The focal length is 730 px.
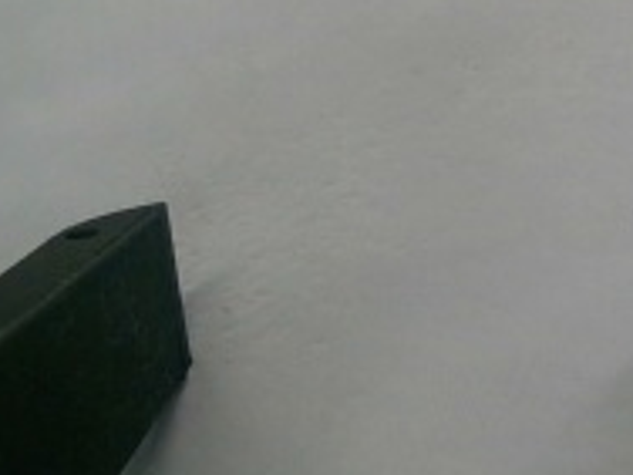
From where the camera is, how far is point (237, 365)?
0.338ft

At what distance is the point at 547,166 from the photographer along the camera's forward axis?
10.8 cm

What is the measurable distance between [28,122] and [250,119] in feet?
0.114

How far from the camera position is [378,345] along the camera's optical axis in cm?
10.1

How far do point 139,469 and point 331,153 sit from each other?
52 millimetres

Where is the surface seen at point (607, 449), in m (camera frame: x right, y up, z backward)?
(0.038, -0.028, -0.089)

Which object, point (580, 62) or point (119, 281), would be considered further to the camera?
point (580, 62)

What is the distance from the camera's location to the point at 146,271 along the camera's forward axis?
0.088 m

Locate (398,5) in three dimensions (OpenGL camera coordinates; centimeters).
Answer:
(1.4, 4.0, -12.6)

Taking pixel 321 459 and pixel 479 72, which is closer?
pixel 321 459

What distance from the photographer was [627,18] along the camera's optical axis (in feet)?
0.386

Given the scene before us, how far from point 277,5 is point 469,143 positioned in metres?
0.043

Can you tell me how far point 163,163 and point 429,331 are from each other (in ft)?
0.161

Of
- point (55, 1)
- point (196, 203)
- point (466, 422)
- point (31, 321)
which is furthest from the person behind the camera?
point (55, 1)

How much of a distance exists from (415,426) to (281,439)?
0.018 metres

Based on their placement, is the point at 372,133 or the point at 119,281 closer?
the point at 119,281

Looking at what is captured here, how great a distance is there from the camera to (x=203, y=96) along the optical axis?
124mm

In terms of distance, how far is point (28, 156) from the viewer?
0.124m

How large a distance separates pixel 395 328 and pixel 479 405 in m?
0.016

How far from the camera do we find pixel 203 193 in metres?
0.116

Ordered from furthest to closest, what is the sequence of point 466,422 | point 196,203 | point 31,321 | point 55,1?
point 55,1
point 196,203
point 466,422
point 31,321

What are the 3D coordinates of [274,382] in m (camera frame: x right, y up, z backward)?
(-0.005, -0.020, -0.101)

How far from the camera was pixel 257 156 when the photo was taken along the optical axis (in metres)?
0.117
